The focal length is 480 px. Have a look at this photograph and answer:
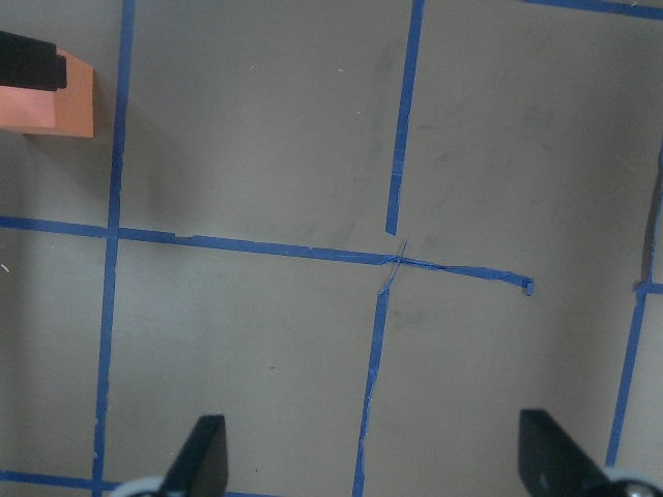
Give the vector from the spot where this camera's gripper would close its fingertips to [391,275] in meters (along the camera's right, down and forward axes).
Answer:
(0.040, -0.035, 0.273)

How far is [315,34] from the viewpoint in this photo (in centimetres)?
40.9

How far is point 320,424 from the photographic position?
448 millimetres

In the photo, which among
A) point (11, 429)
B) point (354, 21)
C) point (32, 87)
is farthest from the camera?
point (11, 429)

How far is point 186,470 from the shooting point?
114 mm

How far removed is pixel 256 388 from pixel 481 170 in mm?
283

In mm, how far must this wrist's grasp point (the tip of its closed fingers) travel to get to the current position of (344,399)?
296

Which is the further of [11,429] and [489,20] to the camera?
[11,429]

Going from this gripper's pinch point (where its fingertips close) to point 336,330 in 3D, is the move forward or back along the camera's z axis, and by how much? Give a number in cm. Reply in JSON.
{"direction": "forward", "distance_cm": 27.8}

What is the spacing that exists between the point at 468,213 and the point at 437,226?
30 millimetres

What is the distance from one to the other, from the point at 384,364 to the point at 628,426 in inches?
9.51

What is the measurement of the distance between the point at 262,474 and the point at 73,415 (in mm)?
183

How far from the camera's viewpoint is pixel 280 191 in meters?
0.423

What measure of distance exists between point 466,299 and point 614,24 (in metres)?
0.271

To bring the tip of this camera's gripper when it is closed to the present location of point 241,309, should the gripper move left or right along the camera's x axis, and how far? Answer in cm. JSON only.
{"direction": "left", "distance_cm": 9.4}

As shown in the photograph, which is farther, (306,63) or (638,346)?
(638,346)

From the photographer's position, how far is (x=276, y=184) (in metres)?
0.422

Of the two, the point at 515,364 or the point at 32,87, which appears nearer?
the point at 32,87

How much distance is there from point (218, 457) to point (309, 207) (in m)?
0.305

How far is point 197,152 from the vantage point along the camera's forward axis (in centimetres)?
41.8

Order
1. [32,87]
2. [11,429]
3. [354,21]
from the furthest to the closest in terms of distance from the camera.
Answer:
1. [11,429]
2. [354,21]
3. [32,87]

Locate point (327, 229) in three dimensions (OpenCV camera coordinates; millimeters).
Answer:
(-4, -19, 428)

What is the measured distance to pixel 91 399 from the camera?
440mm

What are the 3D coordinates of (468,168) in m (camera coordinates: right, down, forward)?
(0.120, -0.073, 0.424)

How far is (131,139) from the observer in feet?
1.364

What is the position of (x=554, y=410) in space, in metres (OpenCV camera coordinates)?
(0.209, 0.151, 0.452)

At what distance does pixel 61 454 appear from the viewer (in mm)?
445
